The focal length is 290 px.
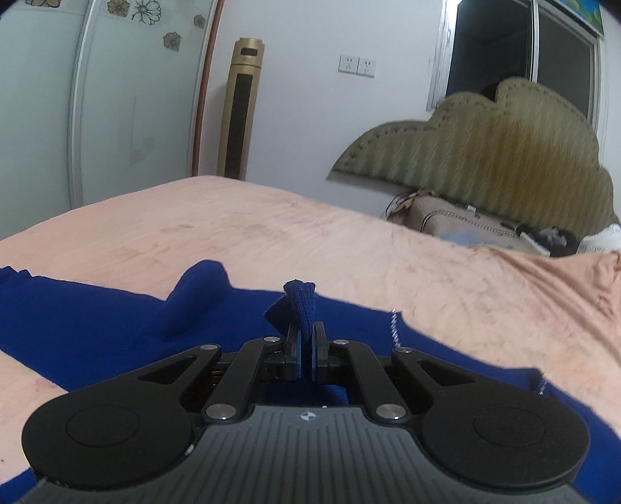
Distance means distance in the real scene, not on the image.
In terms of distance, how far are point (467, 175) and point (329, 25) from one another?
998mm

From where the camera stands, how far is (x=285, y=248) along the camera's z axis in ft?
1.368

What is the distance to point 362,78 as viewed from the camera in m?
1.148

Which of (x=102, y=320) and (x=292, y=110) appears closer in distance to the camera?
(x=102, y=320)

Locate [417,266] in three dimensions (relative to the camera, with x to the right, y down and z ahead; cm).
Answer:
(17.9, 1.1, 44.2)

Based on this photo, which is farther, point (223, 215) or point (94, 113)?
point (94, 113)

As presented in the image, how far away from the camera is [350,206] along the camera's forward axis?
1.410 metres

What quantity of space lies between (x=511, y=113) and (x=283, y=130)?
1.166 metres

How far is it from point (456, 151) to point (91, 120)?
1500mm

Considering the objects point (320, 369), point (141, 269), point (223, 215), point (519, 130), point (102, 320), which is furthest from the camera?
point (519, 130)

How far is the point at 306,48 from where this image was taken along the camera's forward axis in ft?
3.664

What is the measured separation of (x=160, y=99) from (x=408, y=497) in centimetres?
135.6

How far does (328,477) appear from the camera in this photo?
0.129 feet

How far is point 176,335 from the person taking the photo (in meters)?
0.212

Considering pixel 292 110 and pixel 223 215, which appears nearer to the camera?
pixel 223 215

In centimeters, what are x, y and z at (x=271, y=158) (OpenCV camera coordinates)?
(-17.3, -50.2, 137.0)

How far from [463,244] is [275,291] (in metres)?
0.678

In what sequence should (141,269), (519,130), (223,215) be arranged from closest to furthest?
(141,269) < (223,215) < (519,130)

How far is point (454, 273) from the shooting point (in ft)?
1.453

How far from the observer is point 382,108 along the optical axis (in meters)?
1.193

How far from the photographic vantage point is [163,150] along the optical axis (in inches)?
44.80

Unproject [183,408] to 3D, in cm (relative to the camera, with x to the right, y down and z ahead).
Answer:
(-2.8, 3.4, 5.5)

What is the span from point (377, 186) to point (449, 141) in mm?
425
